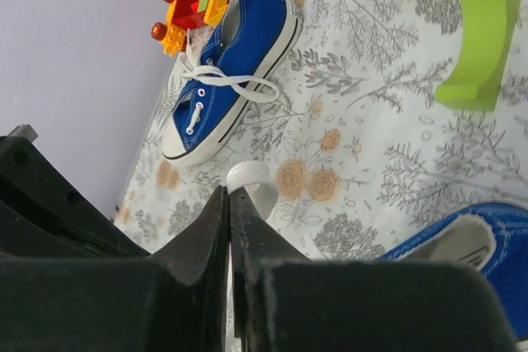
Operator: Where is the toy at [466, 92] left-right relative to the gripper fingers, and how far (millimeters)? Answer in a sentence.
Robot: Seen from the wrist camera, the toy at [466, 92] is offset from the fingertips by 135 millimetres right.
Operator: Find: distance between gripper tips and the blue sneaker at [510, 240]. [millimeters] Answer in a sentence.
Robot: Right now, the blue sneaker at [510, 240] is 107 millimetres from the gripper tips.
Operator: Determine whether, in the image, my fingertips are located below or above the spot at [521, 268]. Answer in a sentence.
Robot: In the image, the fingertips are above the spot at [521, 268].
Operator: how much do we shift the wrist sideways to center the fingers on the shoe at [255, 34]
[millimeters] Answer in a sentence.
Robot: The horizontal offset in the image from the tool tip to the shoe at [255, 34] is 24 millimetres right.
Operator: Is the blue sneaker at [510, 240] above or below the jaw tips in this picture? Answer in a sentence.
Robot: In the picture, the blue sneaker at [510, 240] is below the jaw tips.
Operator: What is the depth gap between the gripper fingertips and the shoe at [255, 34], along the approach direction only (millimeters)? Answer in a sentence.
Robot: Looking down the gripper's axis, the fingertips are behind the shoe at [255, 34] by 255 millimetres.
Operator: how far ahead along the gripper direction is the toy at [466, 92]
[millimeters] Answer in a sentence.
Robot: Along the tool axis, the toy at [466, 92] sits beyond the tool tip by 80 millimetres.
